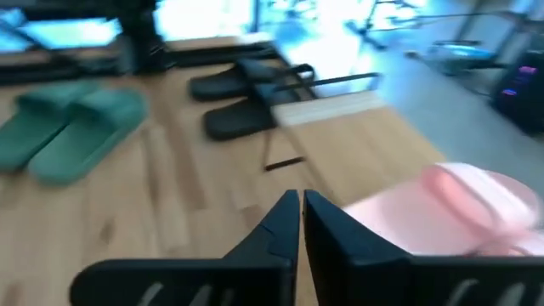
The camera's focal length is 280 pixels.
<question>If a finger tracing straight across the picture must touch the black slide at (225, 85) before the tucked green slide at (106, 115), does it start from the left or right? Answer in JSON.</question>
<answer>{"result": "right"}</answer>
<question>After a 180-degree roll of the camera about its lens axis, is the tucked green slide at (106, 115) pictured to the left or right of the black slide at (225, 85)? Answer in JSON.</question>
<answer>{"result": "right"}</answer>
